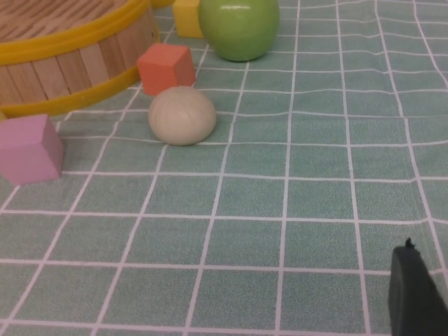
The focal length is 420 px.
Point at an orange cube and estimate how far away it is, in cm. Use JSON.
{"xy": [164, 64], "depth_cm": 36.7}
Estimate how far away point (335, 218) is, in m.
0.284
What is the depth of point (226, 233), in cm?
27.6
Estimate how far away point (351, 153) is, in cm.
33.3
